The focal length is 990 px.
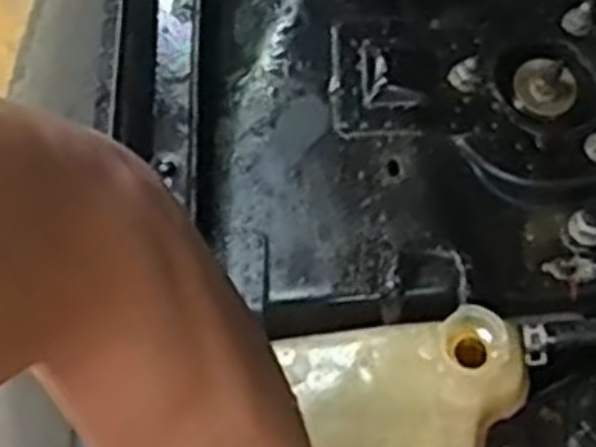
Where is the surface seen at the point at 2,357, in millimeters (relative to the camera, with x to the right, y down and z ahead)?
(-79, 35, 269)

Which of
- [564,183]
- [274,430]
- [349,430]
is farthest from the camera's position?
[564,183]

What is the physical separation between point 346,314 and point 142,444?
0.269 metres

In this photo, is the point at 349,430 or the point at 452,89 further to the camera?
the point at 452,89

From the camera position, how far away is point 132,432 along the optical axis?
33.7 cm

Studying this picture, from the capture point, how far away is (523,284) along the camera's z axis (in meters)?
0.613

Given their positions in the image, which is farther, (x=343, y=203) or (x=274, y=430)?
(x=343, y=203)

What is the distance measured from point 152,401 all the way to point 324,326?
0.276 meters

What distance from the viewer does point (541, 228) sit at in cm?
62.4

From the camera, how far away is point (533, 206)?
2.063ft

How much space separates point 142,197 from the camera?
0.319m

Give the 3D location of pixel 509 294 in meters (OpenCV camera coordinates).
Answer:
(0.129, 0.043, 0.607)

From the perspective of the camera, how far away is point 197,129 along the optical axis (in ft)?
2.111

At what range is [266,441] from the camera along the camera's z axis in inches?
14.69

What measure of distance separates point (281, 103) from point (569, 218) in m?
0.198

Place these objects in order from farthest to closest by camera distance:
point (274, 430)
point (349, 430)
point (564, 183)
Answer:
1. point (564, 183)
2. point (349, 430)
3. point (274, 430)

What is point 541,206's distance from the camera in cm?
62.8

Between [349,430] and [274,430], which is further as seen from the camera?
[349,430]

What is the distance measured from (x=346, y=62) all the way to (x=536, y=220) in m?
0.159

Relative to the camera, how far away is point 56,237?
0.886ft

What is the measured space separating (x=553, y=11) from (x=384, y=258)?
0.224 m

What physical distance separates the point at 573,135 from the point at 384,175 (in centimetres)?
12.9

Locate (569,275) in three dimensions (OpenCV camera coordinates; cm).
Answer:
(16.8, 3.2, 61.1)
